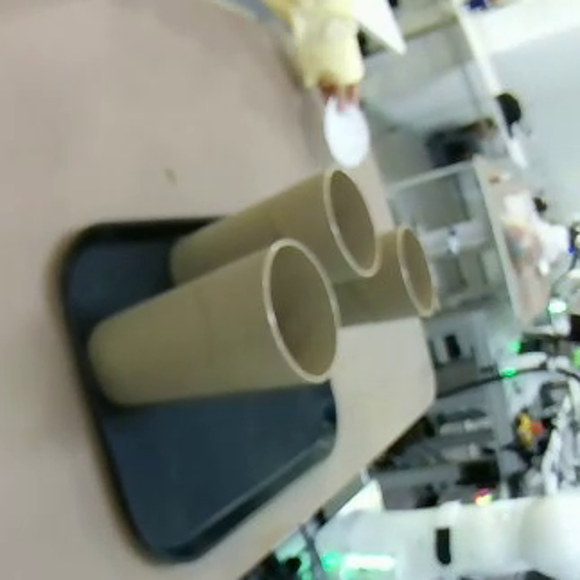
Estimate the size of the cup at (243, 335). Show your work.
Actual span ~ 16.6 cm
Opposite edges: (108, 395), (333, 297)
Span in pixels = sqrt((333 - 108)**2 + (395 - 297)**2) = 245 px
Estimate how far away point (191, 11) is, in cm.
65.4
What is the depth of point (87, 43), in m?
0.51
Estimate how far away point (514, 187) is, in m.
2.07
